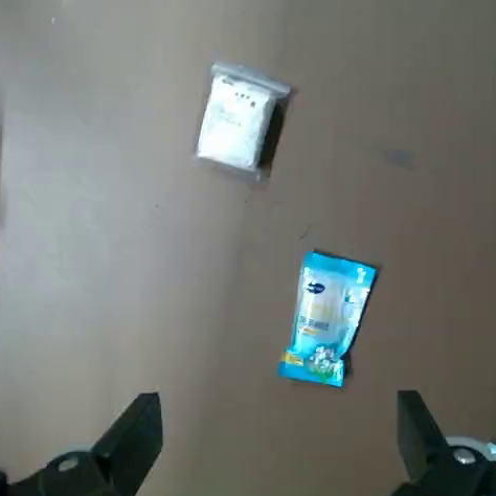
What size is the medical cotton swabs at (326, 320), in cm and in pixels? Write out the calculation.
True size ~ 17.7 cm
Edge pixels: (311, 382), (342, 257)
Size in pixels = sqrt((342 - 311)**2 + (382 - 257)**2) = 129 px
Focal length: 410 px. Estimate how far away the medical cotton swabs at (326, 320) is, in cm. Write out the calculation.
Depth = focal length * true size / size in pixels = 410 * 17.7 / 129 = 56.3 cm
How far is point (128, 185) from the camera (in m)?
0.512
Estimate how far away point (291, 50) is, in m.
0.470
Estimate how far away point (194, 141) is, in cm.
49.7
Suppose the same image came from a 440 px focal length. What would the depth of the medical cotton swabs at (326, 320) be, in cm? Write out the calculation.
Depth = focal length * true size / size in pixels = 440 * 17.7 / 129 = 60.4 cm
